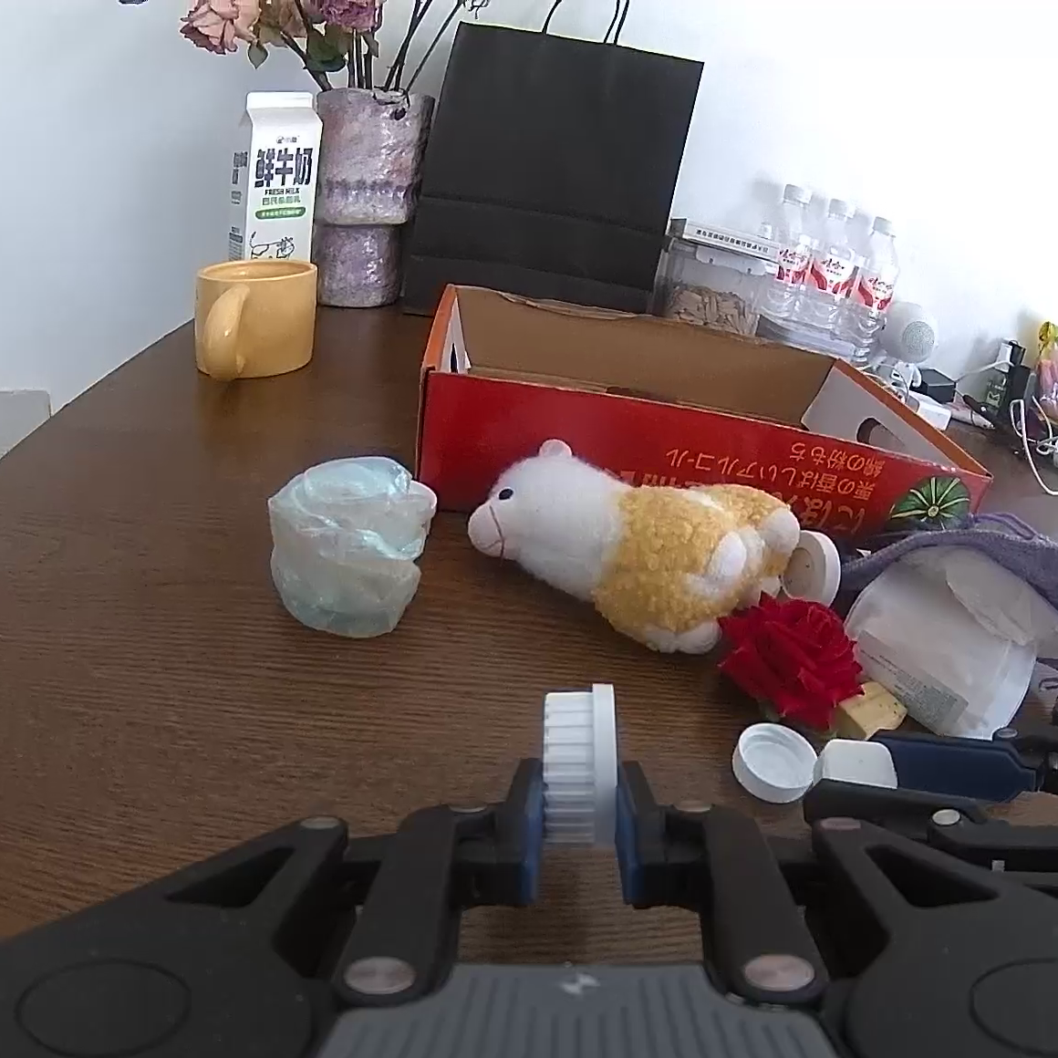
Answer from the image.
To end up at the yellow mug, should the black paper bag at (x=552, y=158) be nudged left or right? Left
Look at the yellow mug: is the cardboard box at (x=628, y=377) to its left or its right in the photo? Right
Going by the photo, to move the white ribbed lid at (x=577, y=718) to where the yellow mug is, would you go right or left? Left
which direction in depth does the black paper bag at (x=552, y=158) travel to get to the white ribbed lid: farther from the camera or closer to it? Closer
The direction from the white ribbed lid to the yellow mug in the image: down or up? Up
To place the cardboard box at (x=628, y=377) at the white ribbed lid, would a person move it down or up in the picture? Down
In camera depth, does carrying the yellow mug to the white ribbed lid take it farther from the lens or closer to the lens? Closer
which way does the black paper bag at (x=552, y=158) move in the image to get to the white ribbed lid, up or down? Down
